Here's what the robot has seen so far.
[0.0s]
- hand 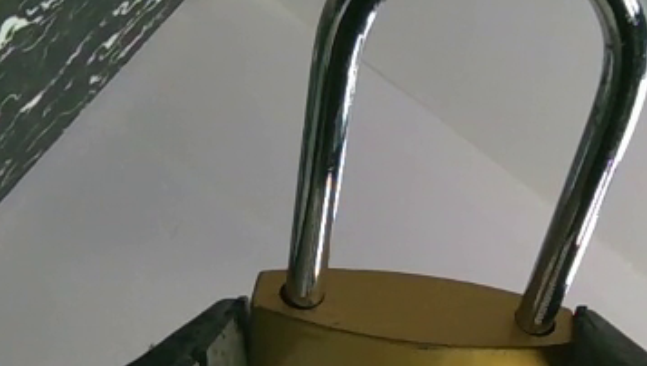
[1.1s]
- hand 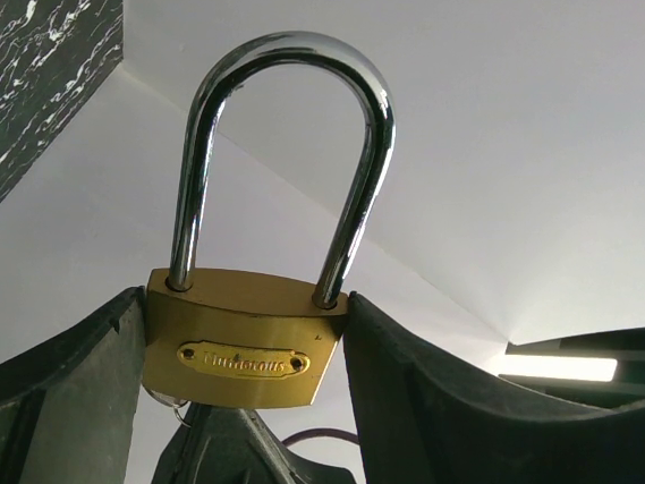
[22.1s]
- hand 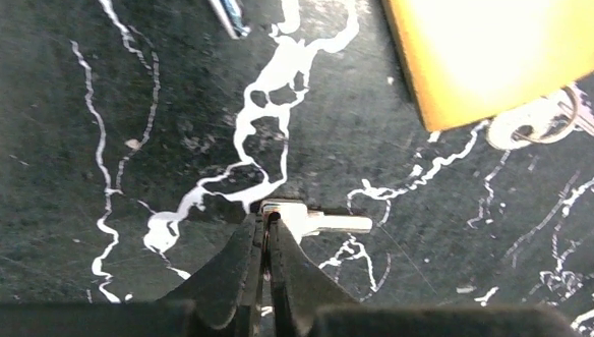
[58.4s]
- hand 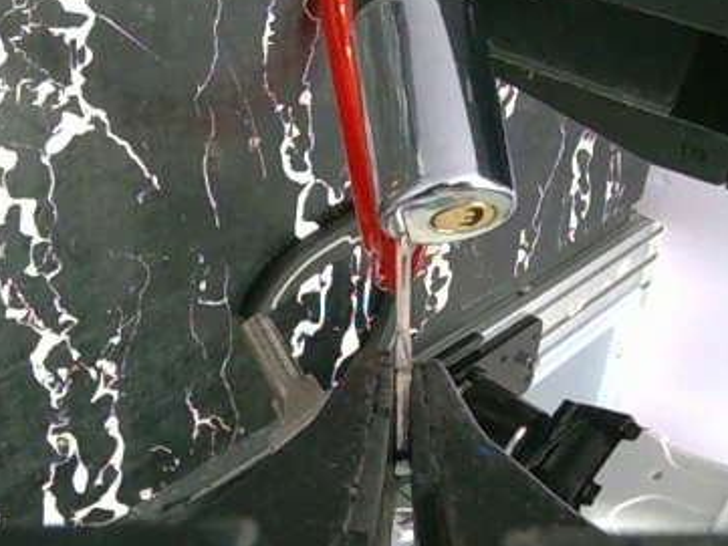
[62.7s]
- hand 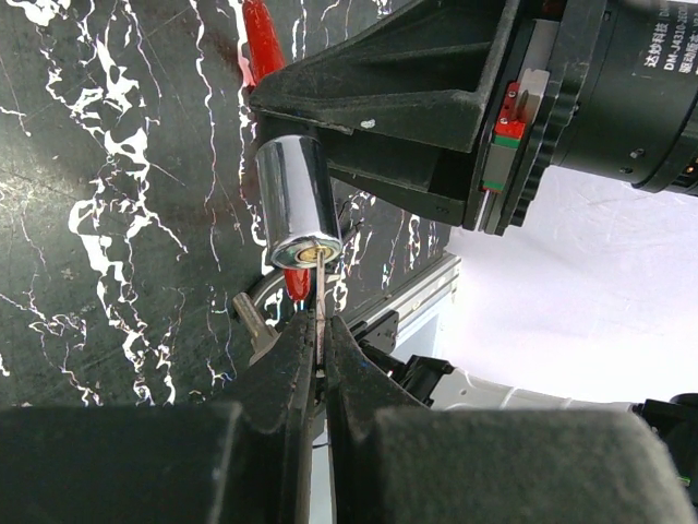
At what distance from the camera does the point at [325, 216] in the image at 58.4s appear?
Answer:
42.9 centimeters
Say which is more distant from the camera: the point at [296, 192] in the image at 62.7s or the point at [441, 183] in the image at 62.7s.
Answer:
the point at [441, 183] in the image at 62.7s
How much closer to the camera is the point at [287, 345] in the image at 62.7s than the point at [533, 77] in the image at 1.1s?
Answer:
44.7 centimeters
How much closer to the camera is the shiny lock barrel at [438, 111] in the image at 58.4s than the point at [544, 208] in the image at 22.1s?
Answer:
3.5 centimeters
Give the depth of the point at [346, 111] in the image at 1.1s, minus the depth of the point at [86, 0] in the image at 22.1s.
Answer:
63.9 centimeters
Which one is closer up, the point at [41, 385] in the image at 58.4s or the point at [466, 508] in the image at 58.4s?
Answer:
the point at [466, 508] in the image at 58.4s
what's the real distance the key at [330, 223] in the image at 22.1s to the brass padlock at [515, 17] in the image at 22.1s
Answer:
8.5 centimeters
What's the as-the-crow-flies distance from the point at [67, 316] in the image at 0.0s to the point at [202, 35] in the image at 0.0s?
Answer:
35.6 centimeters
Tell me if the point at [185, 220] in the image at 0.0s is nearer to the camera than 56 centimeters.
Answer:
no
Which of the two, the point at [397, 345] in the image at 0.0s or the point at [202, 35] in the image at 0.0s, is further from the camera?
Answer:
the point at [202, 35] in the image at 0.0s
